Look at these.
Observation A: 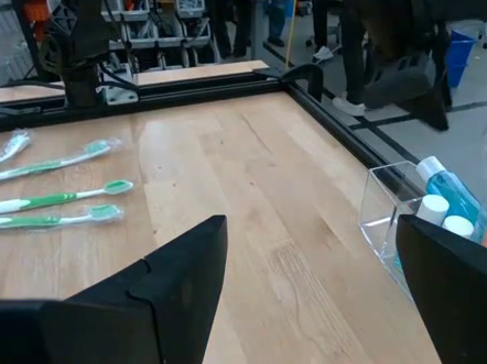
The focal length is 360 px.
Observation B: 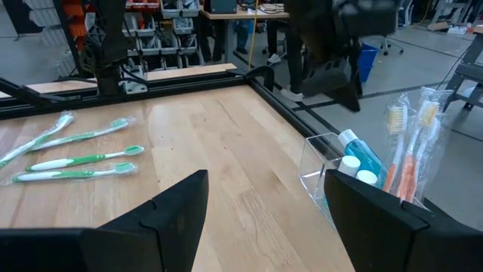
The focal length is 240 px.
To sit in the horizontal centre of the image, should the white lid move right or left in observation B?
left
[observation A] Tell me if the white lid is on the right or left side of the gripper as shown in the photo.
right
